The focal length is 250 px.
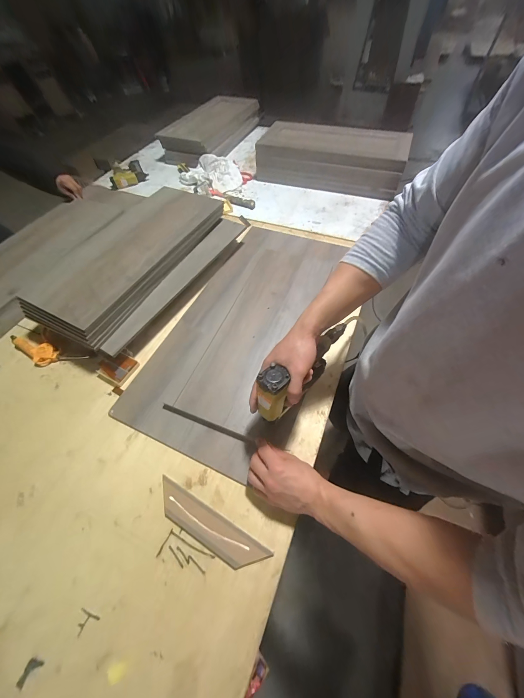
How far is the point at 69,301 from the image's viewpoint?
0.56 m

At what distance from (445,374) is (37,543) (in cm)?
66.1

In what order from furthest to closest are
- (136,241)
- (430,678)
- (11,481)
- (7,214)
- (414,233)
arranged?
(7,214) → (430,678) → (136,241) → (11,481) → (414,233)

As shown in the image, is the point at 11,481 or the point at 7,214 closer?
the point at 11,481

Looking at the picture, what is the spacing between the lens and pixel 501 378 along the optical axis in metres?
0.21

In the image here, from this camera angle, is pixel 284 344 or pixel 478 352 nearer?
pixel 478 352

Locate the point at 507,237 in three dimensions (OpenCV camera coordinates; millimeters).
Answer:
(182, -82, 188)

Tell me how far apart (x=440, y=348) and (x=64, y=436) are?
2.187 ft

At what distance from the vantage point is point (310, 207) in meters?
0.96

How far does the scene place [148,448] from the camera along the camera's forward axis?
0.49 m

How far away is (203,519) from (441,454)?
378 mm

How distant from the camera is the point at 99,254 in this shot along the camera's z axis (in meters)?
0.67

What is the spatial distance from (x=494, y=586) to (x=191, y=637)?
392mm

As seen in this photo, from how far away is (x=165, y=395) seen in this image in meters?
0.52

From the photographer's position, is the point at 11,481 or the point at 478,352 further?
the point at 11,481

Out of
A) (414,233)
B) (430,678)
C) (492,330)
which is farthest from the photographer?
(430,678)

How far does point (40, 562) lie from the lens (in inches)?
16.27

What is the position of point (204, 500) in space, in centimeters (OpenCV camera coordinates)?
(-10.2, 26.9, 45.0)

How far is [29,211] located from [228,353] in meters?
1.33

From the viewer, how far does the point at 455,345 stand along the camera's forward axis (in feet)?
0.81

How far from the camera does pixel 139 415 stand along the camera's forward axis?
19.56 inches

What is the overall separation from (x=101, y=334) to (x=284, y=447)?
1.508 feet

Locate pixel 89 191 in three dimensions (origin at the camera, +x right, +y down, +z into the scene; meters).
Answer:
(-0.748, -0.683, 1.101)
